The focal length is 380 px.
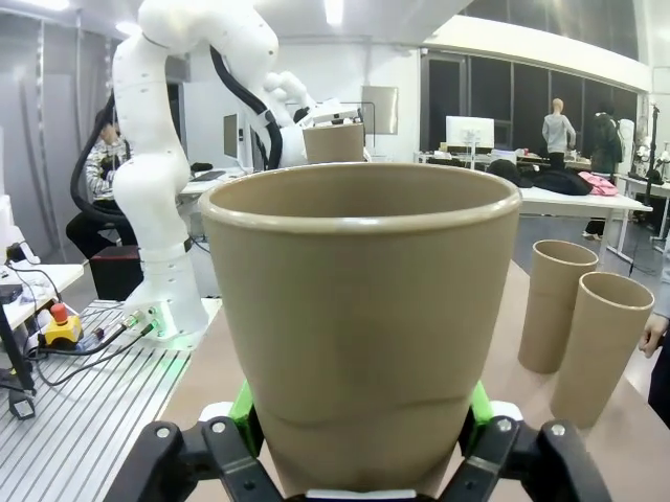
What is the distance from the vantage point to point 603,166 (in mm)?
3715

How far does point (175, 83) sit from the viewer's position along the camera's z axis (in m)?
5.161

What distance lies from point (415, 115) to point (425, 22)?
63.20 inches

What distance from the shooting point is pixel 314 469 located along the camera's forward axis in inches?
3.57

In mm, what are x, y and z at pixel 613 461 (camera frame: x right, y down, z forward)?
(293, 205, 276)

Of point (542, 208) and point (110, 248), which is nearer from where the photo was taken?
point (542, 208)

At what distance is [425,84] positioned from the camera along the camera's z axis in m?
5.587

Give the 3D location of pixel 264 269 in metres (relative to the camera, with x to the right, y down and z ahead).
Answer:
(-0.012, 0.001, 0.066)

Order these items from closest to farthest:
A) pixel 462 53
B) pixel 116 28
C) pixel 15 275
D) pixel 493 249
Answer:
pixel 493 249 < pixel 15 275 < pixel 116 28 < pixel 462 53

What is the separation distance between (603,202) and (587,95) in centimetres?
583.5

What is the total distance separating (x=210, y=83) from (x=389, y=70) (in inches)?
112.46

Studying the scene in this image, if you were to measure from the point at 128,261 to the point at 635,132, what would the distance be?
8.265 metres

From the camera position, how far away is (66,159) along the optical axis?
330.1cm

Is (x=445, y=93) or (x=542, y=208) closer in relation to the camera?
(x=542, y=208)

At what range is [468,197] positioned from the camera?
10.2cm

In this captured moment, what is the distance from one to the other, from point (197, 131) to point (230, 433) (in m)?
6.154

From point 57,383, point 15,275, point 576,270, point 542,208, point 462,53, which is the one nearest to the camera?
point 576,270

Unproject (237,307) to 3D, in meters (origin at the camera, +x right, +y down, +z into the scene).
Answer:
(-0.020, 0.009, 0.076)

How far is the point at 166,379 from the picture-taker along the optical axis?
655mm

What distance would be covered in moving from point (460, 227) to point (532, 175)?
2.241 m

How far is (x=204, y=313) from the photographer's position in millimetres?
830

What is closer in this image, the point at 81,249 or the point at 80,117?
the point at 81,249

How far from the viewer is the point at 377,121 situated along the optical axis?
222.38 inches
